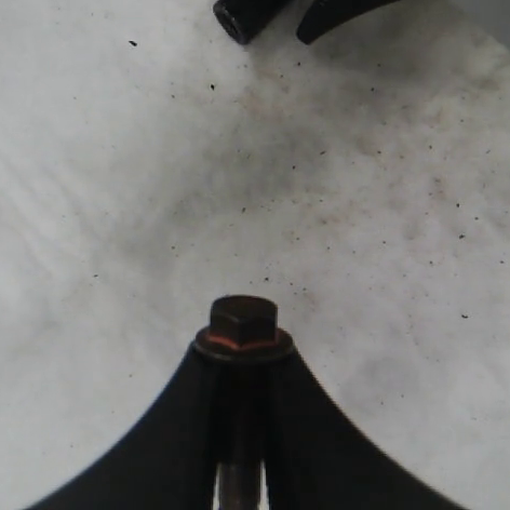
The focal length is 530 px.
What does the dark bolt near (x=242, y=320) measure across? Around 1.3 centimetres across.
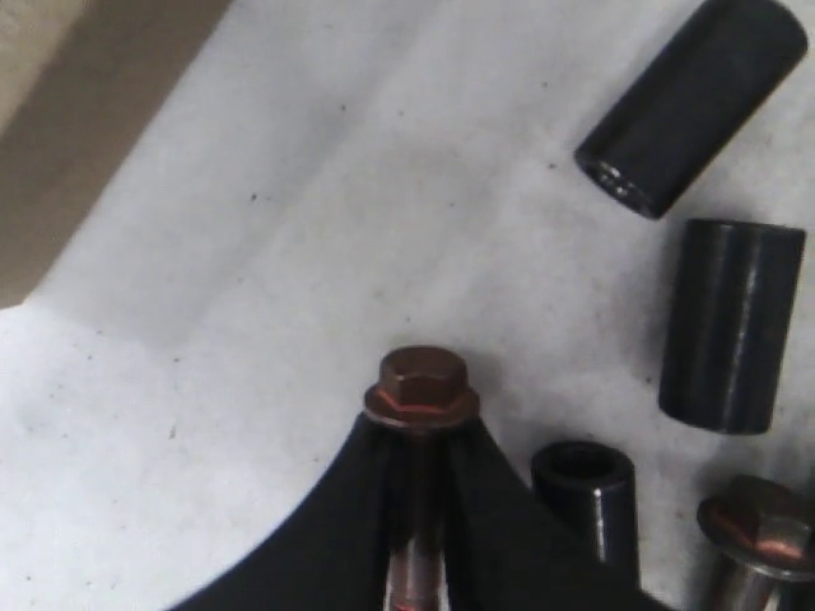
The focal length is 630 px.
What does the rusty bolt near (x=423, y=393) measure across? Around 1.7 centimetres across.
